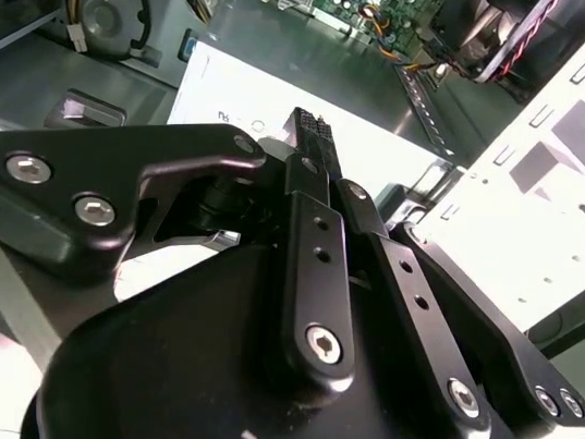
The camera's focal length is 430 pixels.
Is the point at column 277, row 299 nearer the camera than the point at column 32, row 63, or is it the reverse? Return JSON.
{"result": "point at column 277, row 299"}
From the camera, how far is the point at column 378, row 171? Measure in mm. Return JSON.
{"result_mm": 225}
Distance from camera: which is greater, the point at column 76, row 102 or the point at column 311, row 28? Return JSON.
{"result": "point at column 311, row 28"}
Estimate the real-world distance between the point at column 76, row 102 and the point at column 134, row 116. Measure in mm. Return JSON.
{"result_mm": 97}
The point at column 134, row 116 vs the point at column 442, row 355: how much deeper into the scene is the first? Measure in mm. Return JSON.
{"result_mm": 221}
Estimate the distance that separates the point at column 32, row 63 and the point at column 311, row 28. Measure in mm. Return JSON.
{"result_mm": 196}
